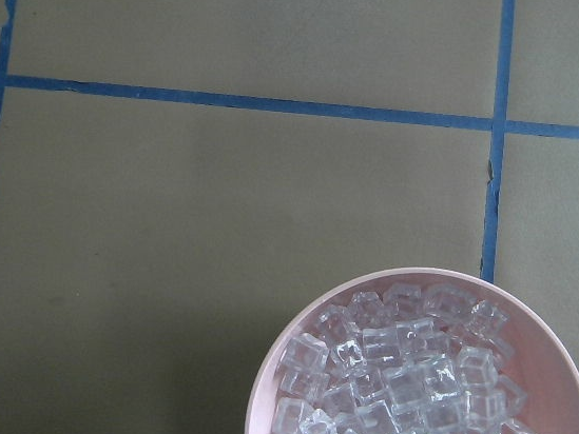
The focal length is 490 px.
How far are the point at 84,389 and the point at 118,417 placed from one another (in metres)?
0.035

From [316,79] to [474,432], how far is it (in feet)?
0.921

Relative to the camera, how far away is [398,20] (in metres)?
0.392

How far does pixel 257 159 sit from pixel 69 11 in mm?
198

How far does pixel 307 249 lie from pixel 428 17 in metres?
0.212

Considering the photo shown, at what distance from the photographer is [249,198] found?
389 millimetres

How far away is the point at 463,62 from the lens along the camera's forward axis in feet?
1.278

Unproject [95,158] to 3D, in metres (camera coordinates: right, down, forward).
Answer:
(-0.156, -0.047, 0.393)

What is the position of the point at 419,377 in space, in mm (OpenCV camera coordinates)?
(86, 106, 323)

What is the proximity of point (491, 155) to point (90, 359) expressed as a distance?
35.7 cm

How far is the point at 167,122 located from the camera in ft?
1.289

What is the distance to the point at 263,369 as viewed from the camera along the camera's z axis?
0.926 feet

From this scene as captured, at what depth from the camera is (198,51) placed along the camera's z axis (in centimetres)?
39.5

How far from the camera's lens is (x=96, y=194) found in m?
0.392

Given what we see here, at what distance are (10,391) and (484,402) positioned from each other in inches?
13.95

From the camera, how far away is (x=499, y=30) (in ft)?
1.280

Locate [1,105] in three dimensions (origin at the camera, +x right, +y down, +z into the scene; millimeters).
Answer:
(-234, -91, 396)

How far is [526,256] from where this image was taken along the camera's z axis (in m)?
0.383
